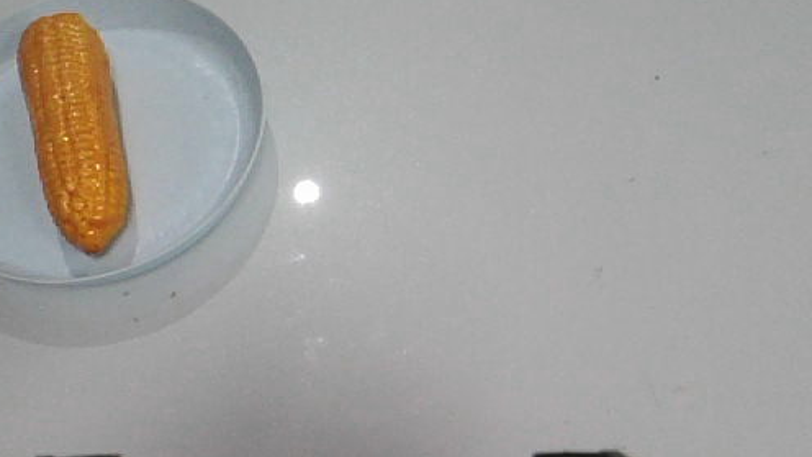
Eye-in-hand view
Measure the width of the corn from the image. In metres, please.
0.040
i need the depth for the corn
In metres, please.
0.398
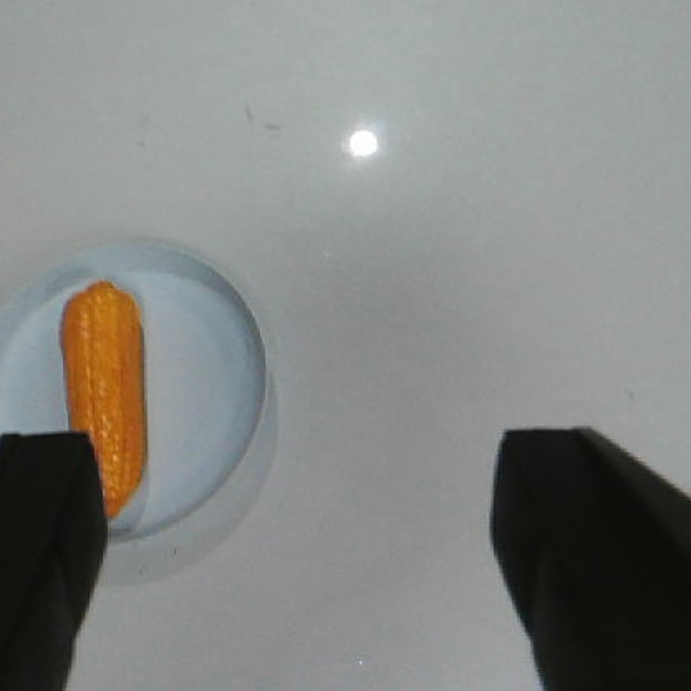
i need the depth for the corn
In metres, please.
0.468
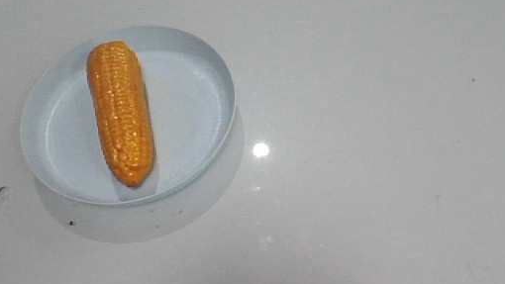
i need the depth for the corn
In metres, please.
0.399
